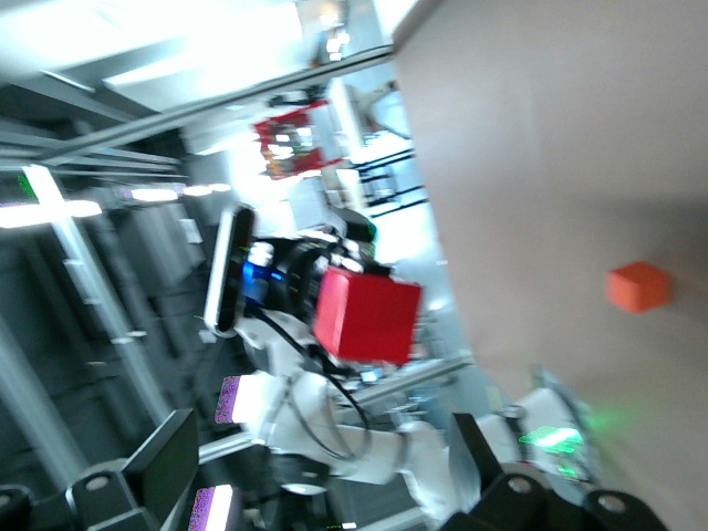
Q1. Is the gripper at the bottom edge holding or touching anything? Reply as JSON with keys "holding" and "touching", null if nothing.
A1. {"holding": null, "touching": null}

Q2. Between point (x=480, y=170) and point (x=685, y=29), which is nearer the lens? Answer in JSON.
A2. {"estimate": "point (x=685, y=29)"}

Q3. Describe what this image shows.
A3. A tilted, slightly blurry wrist-camera view of a white robot arm with a red cube in front of its end, a smaller orange-red cube on a plain beige surface to the right, metal framing and bright lights behind, and black gripper fingers along the bottom edge.

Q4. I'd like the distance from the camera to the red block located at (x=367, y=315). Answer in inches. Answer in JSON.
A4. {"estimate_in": 8.0}

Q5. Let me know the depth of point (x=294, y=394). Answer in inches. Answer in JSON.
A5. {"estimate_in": 27.3}

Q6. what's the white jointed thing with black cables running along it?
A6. It's a robot arm.

